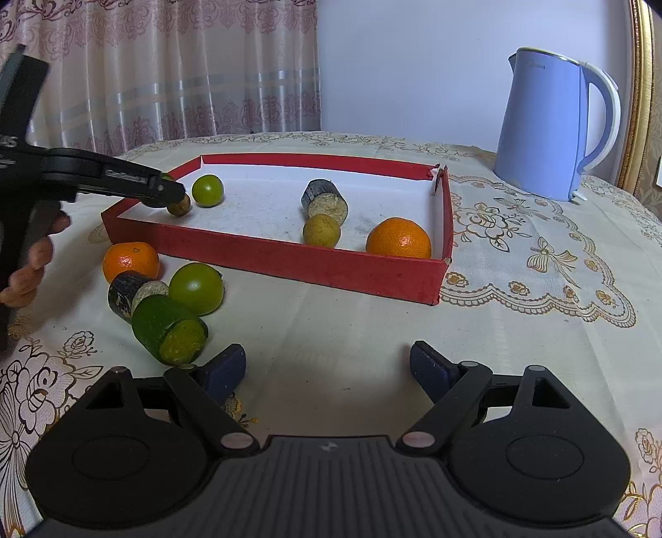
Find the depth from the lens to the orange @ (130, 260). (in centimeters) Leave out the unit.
18.8
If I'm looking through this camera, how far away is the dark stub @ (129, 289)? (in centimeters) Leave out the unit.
16.1
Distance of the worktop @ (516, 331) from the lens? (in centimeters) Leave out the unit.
17.3
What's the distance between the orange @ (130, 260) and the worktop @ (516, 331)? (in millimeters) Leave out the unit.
268
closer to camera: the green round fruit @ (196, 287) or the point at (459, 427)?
point at (459, 427)
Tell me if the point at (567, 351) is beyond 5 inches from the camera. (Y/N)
Y.
